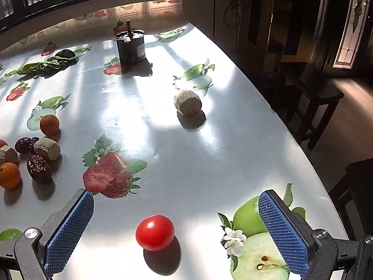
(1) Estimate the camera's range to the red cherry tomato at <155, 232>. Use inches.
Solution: 5.5 inches
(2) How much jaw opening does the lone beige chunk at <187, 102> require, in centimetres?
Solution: 3.6 centimetres
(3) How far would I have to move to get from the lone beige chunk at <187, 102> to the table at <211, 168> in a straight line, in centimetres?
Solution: 9.1 centimetres
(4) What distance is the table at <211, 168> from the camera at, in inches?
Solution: 8.2 inches
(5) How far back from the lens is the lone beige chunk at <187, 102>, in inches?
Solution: 10.0 inches
